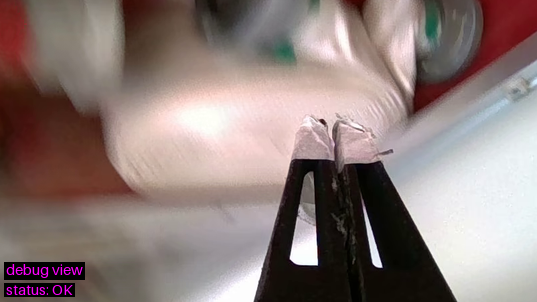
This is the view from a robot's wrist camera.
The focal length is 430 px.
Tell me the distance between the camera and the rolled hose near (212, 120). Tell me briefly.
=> About 34.7 cm from the camera.
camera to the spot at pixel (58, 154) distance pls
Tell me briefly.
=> Roughly 40.2 cm.
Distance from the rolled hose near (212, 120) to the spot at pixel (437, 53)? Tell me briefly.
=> approx 23.2 cm
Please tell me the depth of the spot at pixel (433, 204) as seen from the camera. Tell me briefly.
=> Maybe 40.3 cm.
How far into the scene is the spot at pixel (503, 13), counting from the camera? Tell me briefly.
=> Somewhere near 40.0 cm.
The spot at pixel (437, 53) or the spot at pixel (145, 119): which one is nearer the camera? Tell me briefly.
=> The closer one is the spot at pixel (145, 119).
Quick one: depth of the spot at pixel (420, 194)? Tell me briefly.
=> 41.1 cm.
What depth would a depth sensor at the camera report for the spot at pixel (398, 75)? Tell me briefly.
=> It's roughly 40.0 cm from the lens.
